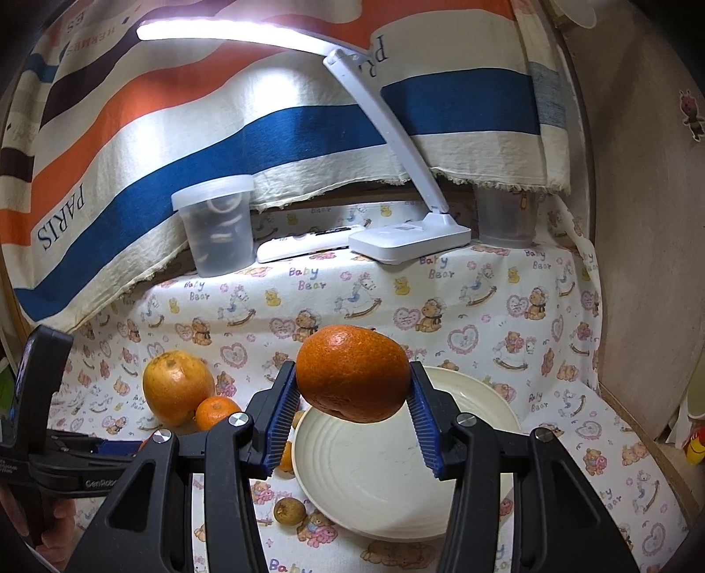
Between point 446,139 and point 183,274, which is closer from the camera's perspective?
point 446,139

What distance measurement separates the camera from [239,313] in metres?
0.276

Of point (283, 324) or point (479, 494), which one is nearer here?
point (479, 494)

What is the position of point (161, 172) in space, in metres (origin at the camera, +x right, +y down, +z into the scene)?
(-0.233, -0.153, 0.243)

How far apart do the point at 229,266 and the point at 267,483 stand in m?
0.229

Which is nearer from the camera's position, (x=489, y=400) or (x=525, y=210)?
(x=489, y=400)

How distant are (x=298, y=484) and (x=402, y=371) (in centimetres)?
16.7

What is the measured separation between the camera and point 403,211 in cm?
35.6

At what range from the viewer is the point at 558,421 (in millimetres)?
216

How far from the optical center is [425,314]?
10.96 inches

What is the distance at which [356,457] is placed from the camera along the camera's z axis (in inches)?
8.07

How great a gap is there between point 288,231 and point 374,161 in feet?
0.504

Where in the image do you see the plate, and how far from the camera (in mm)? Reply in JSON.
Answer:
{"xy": [375, 485], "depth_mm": 176}

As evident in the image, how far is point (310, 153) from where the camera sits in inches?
10.76

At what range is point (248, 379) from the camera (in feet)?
0.974

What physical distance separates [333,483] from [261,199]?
30.8cm

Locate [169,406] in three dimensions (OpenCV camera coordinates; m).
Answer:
(-0.182, 0.109, 0.207)

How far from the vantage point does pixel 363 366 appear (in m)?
0.094

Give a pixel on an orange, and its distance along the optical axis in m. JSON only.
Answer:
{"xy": [353, 373], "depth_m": 0.093}
